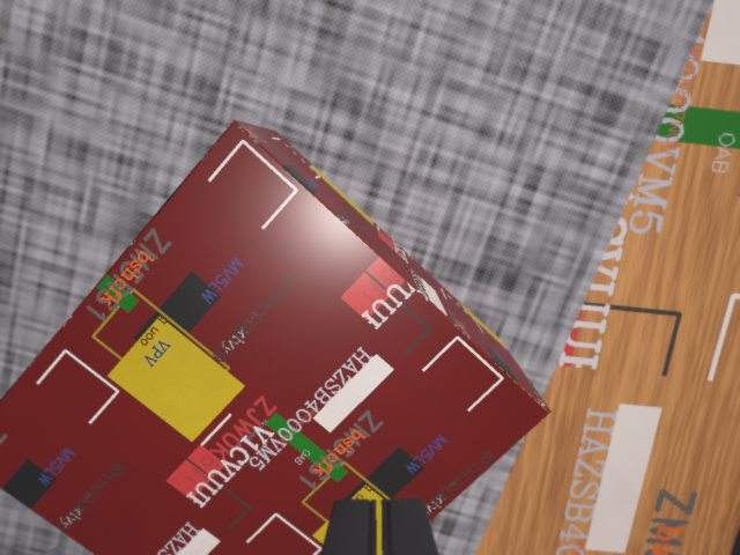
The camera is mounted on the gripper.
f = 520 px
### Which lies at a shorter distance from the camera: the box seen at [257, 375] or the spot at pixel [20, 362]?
box seen at [257, 375]

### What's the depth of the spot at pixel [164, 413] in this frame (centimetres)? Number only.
18.7

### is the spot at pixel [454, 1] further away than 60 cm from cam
no

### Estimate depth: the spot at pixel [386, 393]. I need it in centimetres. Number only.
18.5

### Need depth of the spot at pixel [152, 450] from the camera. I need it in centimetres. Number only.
19.0

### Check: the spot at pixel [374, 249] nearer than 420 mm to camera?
yes

